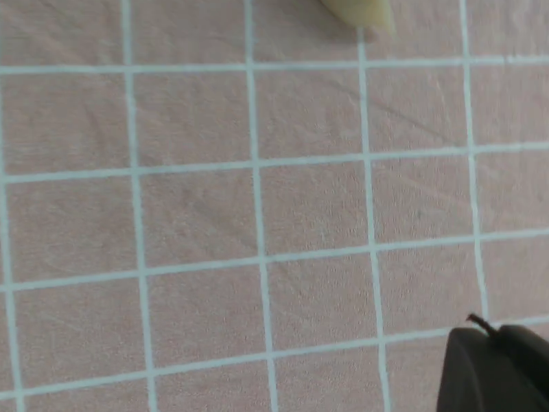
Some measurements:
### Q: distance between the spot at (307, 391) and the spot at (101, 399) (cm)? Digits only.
8

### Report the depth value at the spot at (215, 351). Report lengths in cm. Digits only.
25

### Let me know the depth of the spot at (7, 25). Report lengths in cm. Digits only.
23

